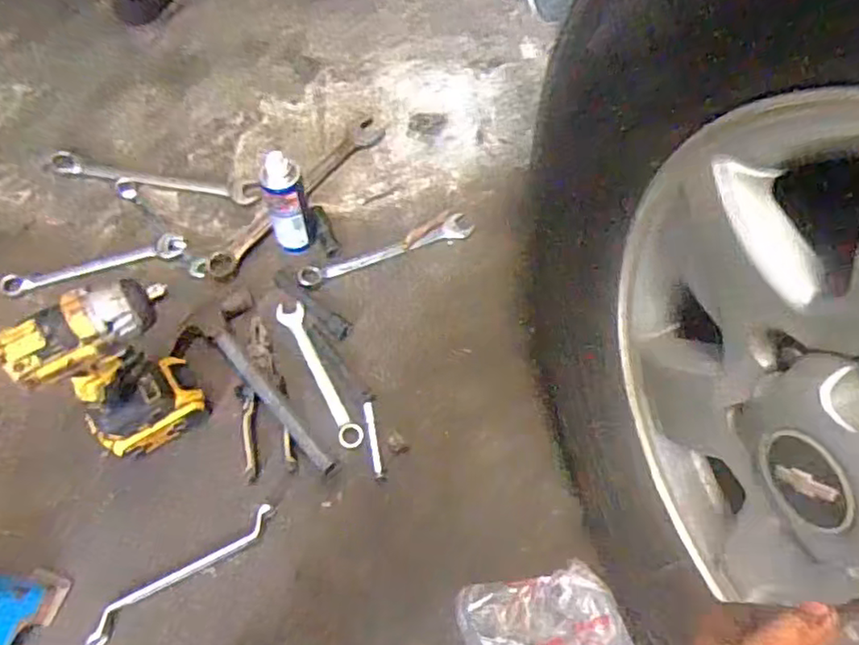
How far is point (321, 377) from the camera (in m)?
0.774
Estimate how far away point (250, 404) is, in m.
0.750
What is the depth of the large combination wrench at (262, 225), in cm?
90.7
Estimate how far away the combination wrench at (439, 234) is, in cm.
88.1
